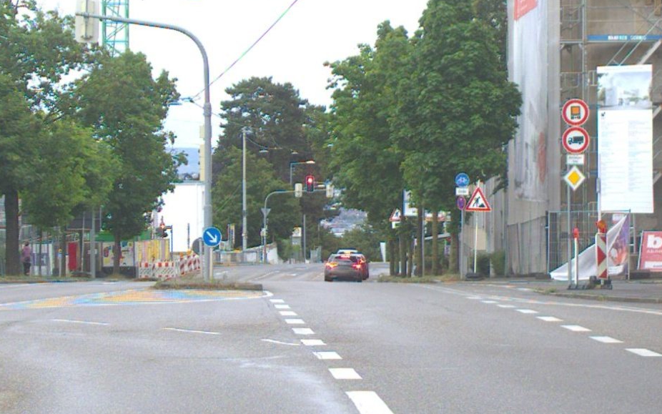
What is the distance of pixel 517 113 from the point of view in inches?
3024

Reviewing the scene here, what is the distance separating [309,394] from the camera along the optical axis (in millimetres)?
20549

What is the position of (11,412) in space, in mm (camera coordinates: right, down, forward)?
(-2378, 1528, 18191)

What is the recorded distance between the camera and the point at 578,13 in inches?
3021

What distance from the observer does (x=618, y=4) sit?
78033 mm

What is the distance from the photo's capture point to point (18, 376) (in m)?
22.3

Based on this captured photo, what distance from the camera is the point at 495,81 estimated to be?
7600 cm

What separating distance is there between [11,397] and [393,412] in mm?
3215

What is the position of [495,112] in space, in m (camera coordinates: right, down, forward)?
(5.07, -2.91, 76.14)

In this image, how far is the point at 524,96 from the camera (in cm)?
7729

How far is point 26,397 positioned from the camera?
776 inches

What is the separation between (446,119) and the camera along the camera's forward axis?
76895 mm

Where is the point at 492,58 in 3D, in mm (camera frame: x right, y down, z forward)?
(4972, -4546, 75926)
